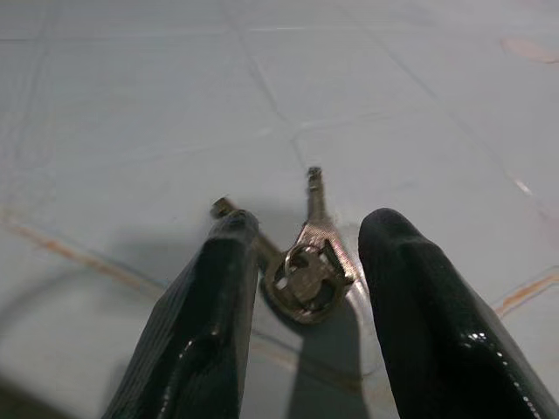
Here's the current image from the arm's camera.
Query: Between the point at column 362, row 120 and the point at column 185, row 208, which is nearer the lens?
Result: The point at column 185, row 208
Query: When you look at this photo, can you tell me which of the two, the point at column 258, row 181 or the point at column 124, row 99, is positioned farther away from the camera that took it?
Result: The point at column 124, row 99
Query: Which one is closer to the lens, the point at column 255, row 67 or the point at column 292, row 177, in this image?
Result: The point at column 292, row 177
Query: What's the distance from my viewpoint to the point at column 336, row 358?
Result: 10.4 centimeters
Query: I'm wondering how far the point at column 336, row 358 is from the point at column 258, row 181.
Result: 7.6 centimeters
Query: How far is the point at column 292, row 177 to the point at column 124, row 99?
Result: 9.5 centimeters
